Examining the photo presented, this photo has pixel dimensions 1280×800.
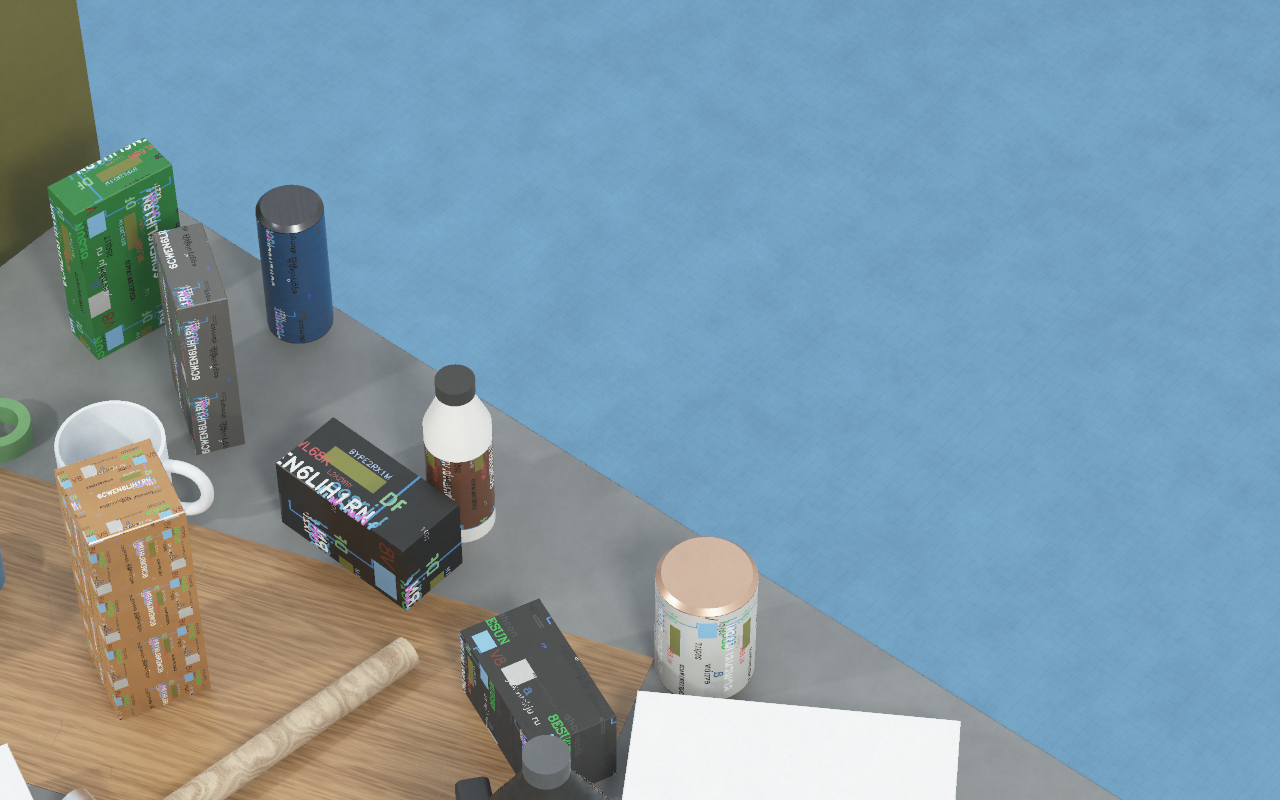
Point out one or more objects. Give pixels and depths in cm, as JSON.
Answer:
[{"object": "bottle", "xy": [461, 449], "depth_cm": 261.6}, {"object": "can", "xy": [705, 617], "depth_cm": 251.7}]

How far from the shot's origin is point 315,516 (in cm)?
266.2

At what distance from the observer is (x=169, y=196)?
2753mm

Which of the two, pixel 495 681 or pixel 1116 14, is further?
pixel 1116 14

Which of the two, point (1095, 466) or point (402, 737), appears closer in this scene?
point (402, 737)

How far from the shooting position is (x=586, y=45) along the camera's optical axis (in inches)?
167.54

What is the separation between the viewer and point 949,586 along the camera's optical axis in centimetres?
370.7

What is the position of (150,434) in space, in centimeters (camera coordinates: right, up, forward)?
(-37.1, -2.6, 269.0)

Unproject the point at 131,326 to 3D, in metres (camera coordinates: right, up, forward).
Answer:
(-0.404, 0.058, 2.819)

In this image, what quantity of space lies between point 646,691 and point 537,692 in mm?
78

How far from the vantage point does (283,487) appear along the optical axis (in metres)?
2.671

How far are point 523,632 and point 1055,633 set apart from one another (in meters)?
1.233

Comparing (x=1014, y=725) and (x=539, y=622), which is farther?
(x=1014, y=725)

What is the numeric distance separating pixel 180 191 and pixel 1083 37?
3.597ft

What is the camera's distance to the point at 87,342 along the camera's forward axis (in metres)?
2.819

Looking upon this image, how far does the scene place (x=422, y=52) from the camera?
4246 millimetres

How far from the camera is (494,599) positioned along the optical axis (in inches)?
104.75

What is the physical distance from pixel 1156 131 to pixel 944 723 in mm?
1785
